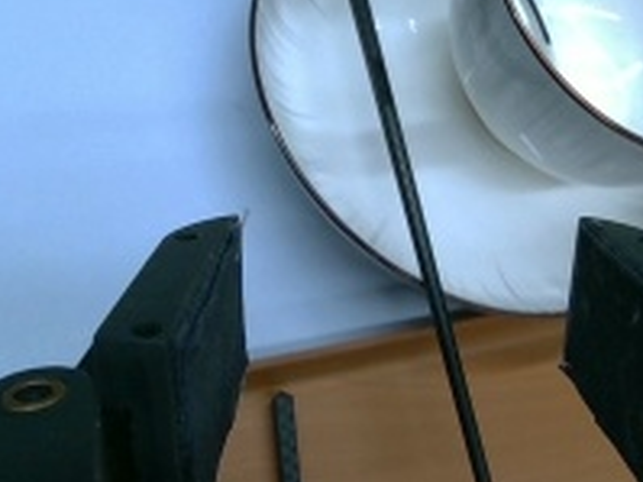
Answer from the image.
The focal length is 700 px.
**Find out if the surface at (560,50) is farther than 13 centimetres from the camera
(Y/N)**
Y

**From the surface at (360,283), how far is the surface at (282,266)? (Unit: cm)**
Roughly 2.8 centimetres

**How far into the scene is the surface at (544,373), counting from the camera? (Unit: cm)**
Roughly 24.5 centimetres

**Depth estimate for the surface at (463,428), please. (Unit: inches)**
Roughly 7.8 inches

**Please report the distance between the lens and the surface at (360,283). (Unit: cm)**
Roughly 24.1 centimetres

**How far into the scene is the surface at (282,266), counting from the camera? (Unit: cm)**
Roughly 23.5 centimetres

